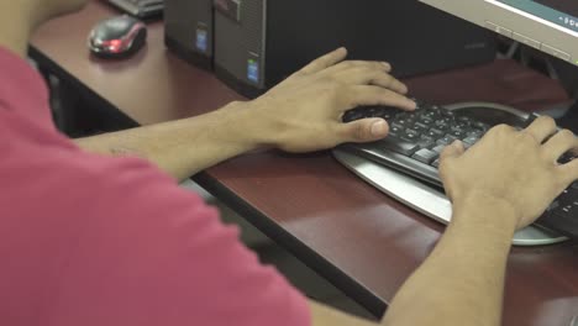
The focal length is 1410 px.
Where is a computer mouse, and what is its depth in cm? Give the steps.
Pixel: (117, 37)
Endpoints: (89, 43), (146, 30)
Apparent size = √((146 - 89)² + (43 - 30)²) = 58 px
True size ≈ 8.7 cm
Depth = focal length × true size / apparent size = 1410 × 8.7 / 58 = 211.5 cm
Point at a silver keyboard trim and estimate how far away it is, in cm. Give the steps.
Pixel: (427, 198)
Endpoints: (334, 156), (566, 240)
Apparent size = √((566 - 334)² + (240 - 156)²) = 247 px
True size ≈ 29.8 cm
Depth = focal length × true size / apparent size = 1410 × 29.8 / 247 = 170.1 cm
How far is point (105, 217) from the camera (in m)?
1.247
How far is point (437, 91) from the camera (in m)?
2.016
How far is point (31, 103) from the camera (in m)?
1.299
